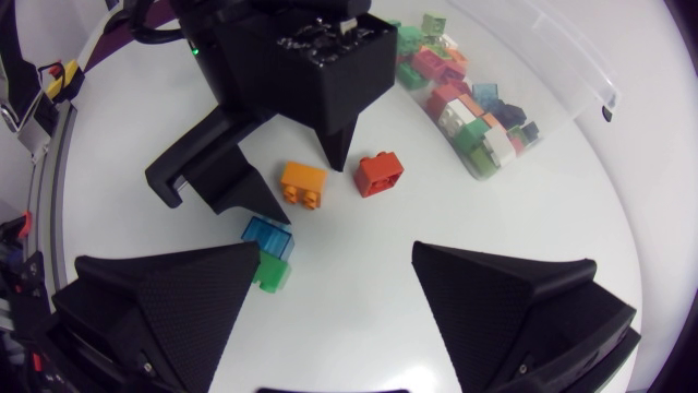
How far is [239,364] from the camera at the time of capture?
14.1 cm

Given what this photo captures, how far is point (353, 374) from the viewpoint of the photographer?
14.8 cm

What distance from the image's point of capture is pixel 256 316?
0.530 ft

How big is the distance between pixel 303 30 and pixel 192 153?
0.244ft

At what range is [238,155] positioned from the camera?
0.115 metres

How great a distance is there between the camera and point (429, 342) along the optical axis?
16.3 centimetres

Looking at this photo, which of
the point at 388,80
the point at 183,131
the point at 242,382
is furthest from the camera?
the point at 183,131

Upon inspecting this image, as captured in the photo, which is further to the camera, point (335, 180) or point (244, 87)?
point (335, 180)

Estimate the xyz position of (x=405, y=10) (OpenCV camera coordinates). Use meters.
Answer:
(0.068, -0.180, 0.205)

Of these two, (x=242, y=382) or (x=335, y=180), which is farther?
(x=335, y=180)

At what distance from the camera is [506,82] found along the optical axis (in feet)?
0.491

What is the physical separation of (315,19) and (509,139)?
184mm

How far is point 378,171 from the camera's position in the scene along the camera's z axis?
191mm

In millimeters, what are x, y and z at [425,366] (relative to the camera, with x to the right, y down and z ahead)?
(70, 148, 153)

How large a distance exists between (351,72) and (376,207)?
15.3 cm

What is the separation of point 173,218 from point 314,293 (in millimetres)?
140

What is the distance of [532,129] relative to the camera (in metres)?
0.146

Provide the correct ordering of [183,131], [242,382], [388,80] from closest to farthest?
[388,80] < [242,382] < [183,131]

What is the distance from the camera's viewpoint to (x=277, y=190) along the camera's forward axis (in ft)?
0.687

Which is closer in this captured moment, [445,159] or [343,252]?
[343,252]

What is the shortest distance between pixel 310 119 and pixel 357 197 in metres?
0.140

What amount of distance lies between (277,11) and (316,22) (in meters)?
0.017

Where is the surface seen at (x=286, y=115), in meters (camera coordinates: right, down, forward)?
(-0.020, -0.025, 0.088)
